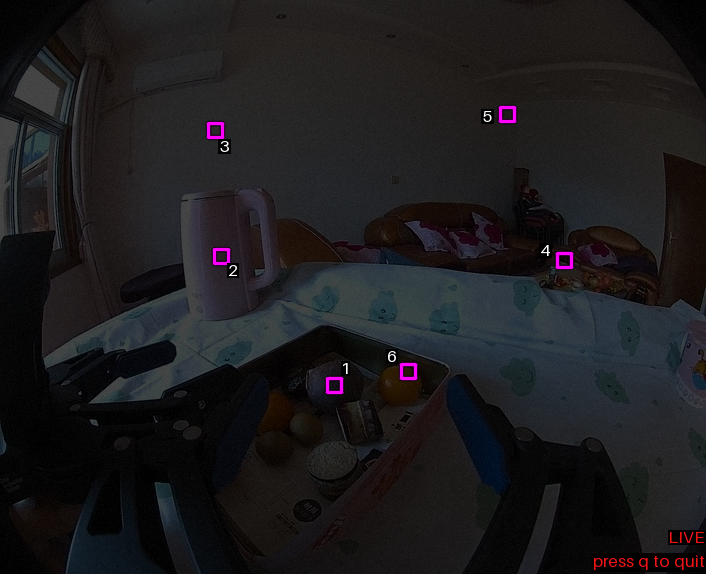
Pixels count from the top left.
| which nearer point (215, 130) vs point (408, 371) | point (408, 371) |
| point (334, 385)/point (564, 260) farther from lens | point (564, 260) |
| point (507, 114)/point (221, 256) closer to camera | point (221, 256) |
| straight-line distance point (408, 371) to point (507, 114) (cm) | 486.1 |
